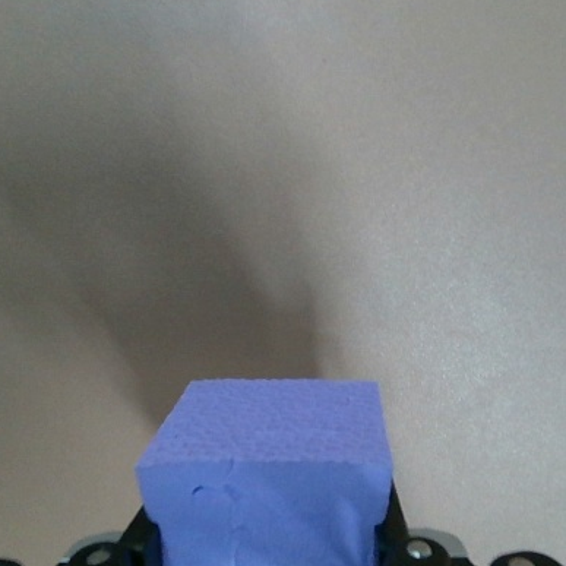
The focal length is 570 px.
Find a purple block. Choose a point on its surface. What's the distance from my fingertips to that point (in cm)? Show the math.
Where the fingertips would meet: at (276, 496), depth ≈ 16.4 cm
Purple block: at (266, 474), depth ≈ 12.1 cm
Forward = object depth - fingertip depth = 12.1 - 16.4 = -4.3 cm
Right of the fingertips ≈ 0.1 cm
Down from the fingertips ≈ -2.0 cm
Straight-line distance = sqrt(forward^2 + right^2 + down^2) = sqrt((-4.3)^2 + 0.1^2 + (-2.0)^2) = 4.7 cm
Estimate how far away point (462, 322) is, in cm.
22.9
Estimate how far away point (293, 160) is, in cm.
22.2
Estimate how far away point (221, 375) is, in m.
0.233
